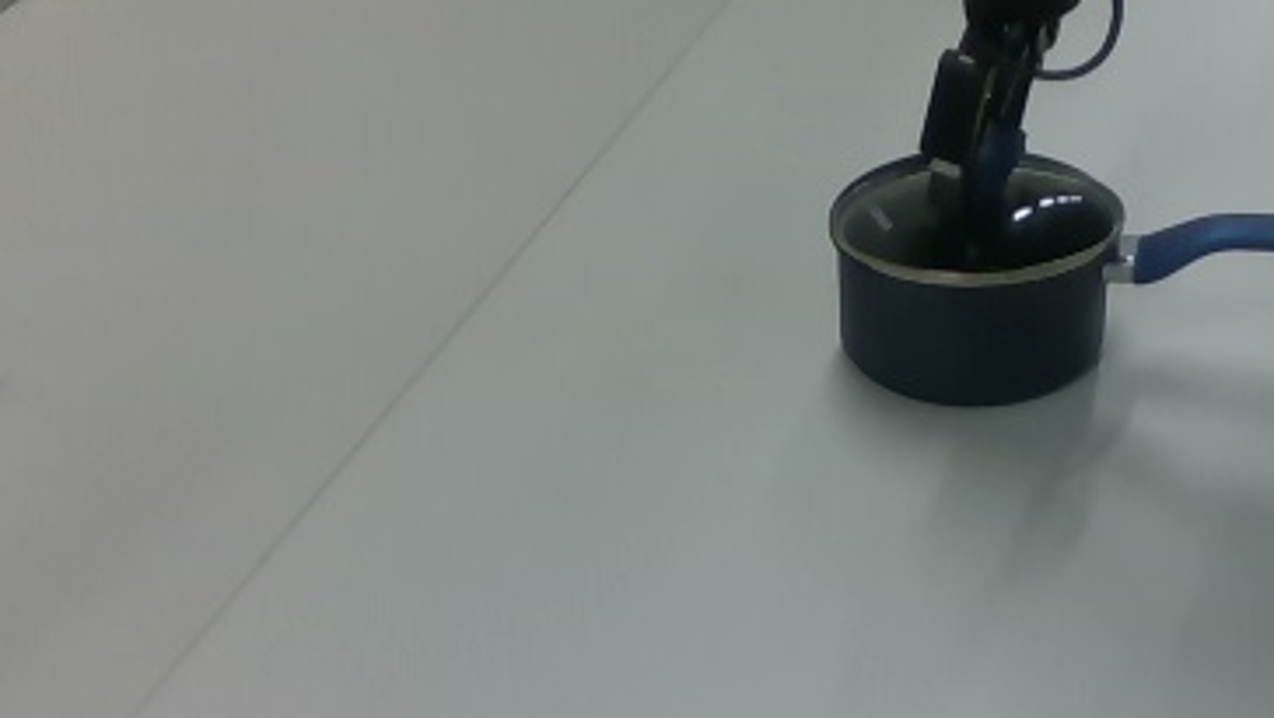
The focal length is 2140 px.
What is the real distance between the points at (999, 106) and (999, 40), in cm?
3.9
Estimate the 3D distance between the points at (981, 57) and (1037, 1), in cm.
4.0
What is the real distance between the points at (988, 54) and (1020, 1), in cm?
3.4
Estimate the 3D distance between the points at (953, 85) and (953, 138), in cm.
3.3
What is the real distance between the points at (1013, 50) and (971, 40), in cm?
3.1
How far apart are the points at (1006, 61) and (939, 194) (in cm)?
8.3
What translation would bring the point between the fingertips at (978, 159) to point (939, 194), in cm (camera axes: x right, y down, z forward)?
-2.7, 2.5, -4.3
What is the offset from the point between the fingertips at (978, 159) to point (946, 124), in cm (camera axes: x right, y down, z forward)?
-2.6, -1.0, -6.8
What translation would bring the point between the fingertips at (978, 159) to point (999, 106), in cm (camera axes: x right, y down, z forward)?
0.1, -1.8, -7.6
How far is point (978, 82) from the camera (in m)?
1.112
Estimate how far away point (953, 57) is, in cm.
111.4
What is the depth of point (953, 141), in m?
1.139
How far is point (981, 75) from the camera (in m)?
1.109
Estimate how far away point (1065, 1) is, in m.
1.119
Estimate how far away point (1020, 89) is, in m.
1.236
